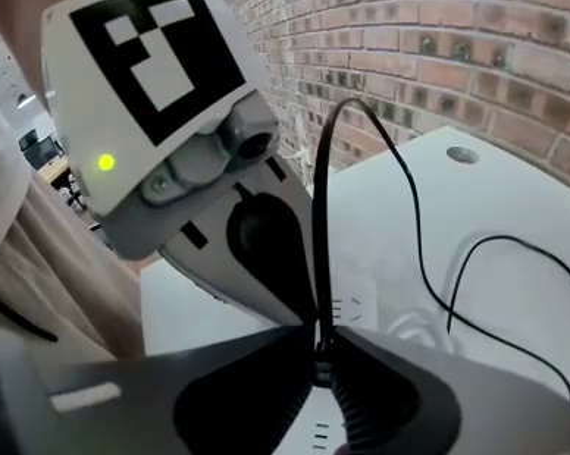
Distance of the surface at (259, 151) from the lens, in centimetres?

12.0 cm

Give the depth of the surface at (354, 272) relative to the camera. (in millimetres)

204 mm

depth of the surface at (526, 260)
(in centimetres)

14.8 cm

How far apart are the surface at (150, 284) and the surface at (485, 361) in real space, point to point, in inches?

14.0 in

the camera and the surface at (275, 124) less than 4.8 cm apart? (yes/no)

no

